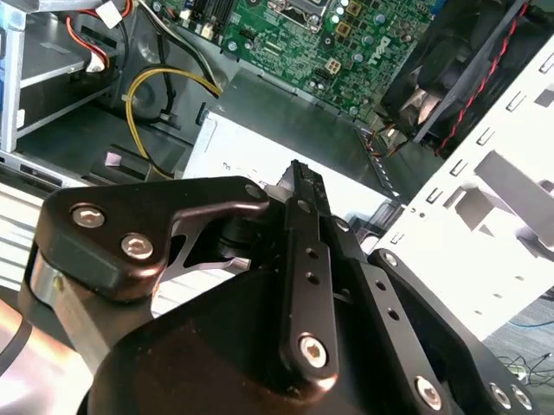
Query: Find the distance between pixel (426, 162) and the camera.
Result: About 253 mm.
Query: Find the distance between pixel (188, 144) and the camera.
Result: About 375 mm.
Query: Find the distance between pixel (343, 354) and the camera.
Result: About 77 mm.
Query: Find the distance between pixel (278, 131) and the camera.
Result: About 233 mm.
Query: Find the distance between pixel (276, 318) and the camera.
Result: About 74 mm.
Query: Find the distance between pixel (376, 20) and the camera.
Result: About 296 mm.
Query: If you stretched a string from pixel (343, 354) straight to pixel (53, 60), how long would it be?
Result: About 284 mm.
